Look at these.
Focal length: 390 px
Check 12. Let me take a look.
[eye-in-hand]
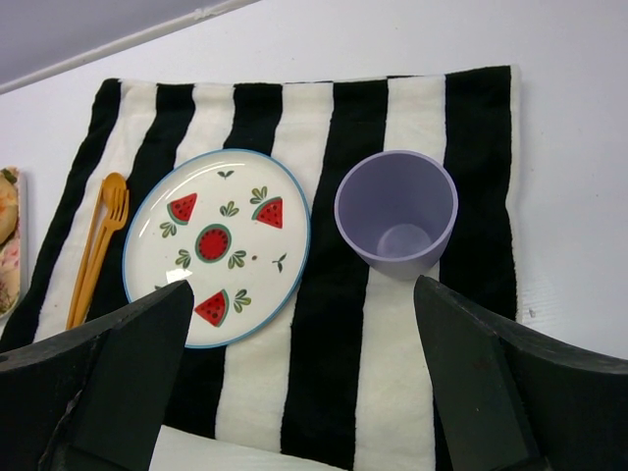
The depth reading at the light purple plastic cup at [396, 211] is 0.326 metres.
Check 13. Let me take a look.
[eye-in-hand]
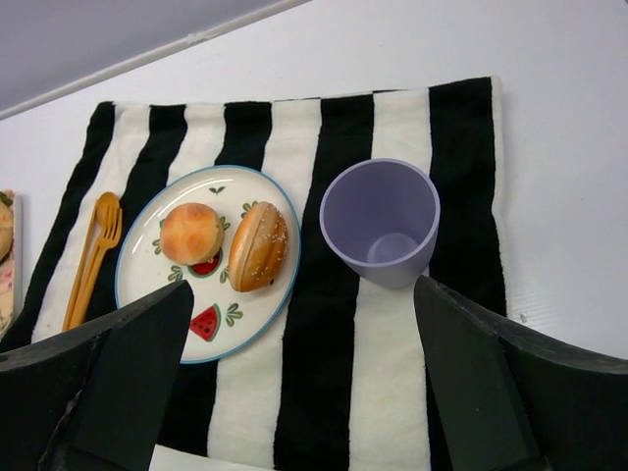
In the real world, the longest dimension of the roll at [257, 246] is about 0.079 metres.
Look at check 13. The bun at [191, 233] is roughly 0.062 metres across.
